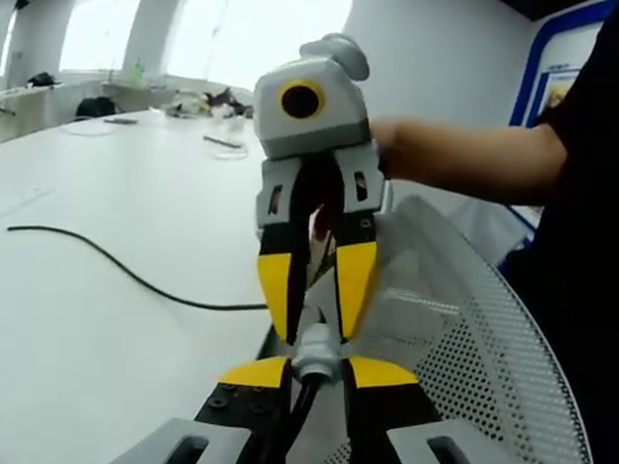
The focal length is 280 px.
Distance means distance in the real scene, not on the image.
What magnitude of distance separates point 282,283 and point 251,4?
2706mm

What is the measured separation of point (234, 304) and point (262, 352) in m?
0.08

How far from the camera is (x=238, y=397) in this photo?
7.5 cm

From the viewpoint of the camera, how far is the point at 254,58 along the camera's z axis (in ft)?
6.90

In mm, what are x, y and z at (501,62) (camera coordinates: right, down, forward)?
(1581, -1408, 1590)

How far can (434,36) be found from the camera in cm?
165.8

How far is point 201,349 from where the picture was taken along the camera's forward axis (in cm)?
28.4

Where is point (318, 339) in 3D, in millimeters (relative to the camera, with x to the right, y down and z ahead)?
(4, 48, 118)

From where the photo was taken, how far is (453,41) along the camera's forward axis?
163.6 cm

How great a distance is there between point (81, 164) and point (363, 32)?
6.981 ft

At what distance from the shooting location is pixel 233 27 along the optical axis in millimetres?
1971

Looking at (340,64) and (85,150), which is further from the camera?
(85,150)

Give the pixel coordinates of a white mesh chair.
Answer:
[471, 350]

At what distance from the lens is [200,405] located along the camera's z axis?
224 millimetres

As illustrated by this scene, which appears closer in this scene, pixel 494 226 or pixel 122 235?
pixel 122 235

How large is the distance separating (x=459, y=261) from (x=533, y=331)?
85mm

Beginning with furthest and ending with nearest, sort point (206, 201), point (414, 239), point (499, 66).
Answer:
point (499, 66) > point (206, 201) > point (414, 239)

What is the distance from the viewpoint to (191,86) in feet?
7.29

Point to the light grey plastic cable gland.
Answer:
(315, 353)
